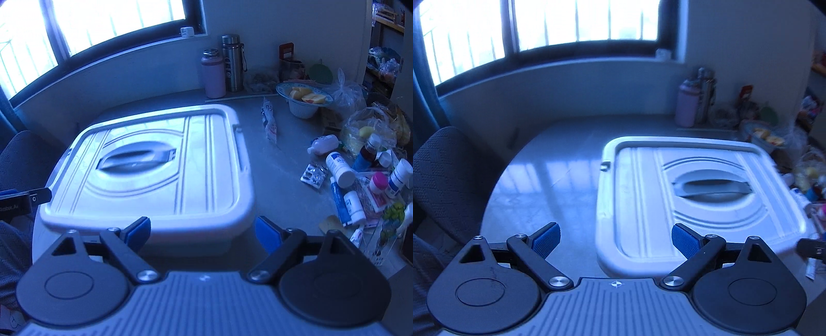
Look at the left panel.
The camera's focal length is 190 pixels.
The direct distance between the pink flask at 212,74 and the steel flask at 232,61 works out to 9.6 centimeters.
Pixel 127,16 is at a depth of 62.5 centimeters.
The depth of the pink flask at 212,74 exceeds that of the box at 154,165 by 37.3 centimeters.
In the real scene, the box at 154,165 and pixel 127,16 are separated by 87.2 centimeters, point to point.
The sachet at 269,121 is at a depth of 51.8 centimeters.
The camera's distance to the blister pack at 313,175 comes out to 40.2 centimeters.
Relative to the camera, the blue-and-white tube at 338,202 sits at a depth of 34.4 centimeters.
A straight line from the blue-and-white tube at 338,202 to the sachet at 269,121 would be 29.4 centimeters long.
